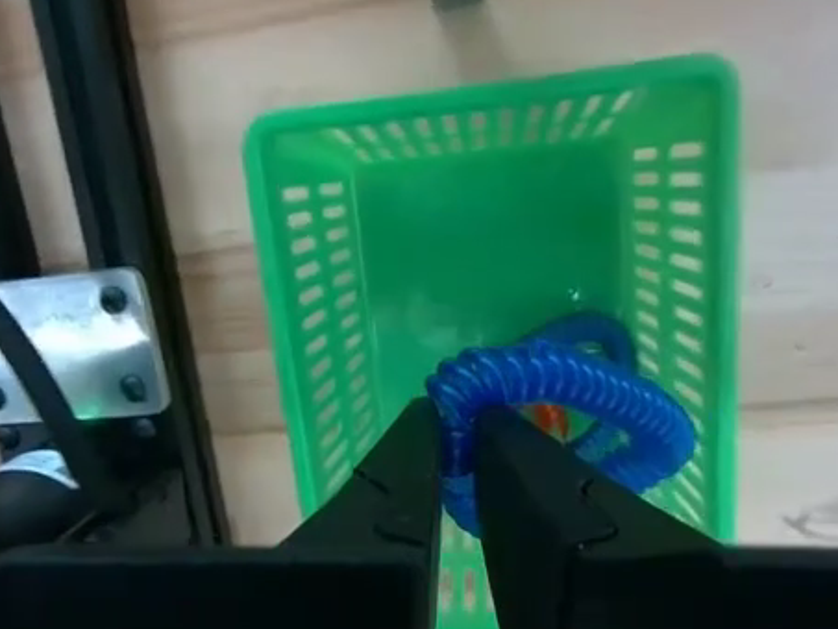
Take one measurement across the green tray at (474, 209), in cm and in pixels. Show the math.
True size ≈ 11.1 cm
Edges: (267, 296), (735, 296)
Size in pixels = 735 - 267 = 468 px
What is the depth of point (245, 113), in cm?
19.4
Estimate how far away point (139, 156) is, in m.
0.194
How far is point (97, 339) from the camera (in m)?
0.195
